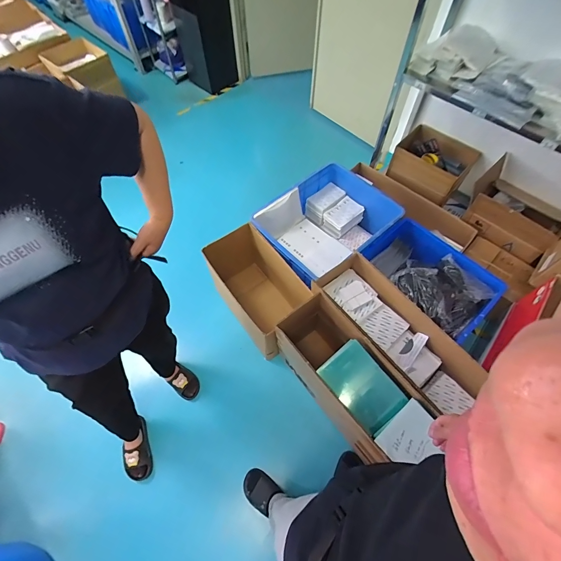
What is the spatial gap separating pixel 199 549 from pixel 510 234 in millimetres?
2013

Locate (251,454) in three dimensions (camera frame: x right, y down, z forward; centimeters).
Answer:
(-13.4, 80.6, 145.6)

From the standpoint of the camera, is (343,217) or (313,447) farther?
(343,217)

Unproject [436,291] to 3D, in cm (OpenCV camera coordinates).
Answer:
(67.5, 4.9, 136.2)

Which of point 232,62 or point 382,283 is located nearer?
point 382,283

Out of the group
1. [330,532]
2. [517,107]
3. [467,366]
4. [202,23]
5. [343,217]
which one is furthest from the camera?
[202,23]

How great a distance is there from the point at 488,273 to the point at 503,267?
116 millimetres

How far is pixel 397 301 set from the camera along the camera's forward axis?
1211 mm

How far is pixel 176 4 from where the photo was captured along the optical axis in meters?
2.166

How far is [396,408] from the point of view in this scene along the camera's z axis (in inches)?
40.27

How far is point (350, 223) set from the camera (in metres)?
1.730

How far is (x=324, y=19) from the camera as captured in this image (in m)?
1.609

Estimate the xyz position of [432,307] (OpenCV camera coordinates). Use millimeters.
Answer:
(651, 118, 1352)

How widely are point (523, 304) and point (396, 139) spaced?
1.390m

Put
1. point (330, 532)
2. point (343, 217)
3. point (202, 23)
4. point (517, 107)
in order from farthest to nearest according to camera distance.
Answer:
point (202, 23) > point (343, 217) > point (517, 107) > point (330, 532)

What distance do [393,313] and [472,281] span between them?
48.8cm

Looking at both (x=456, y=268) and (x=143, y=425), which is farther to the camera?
(x=456, y=268)

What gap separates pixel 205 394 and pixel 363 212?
48.28 inches

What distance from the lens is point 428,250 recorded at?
1.539 m

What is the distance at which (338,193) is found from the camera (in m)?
1.743

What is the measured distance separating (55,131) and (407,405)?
1062 mm

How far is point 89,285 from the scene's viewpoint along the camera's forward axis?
1.944 ft

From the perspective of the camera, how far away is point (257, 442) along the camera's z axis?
1.475 meters
